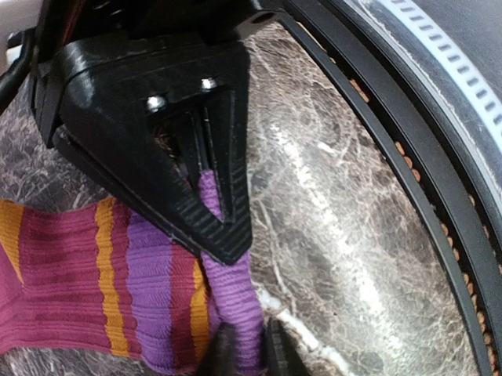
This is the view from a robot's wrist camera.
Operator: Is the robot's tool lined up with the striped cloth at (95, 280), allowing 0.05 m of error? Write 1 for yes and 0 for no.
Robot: 0
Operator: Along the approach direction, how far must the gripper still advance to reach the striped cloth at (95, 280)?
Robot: About 0.7 in, forward only.
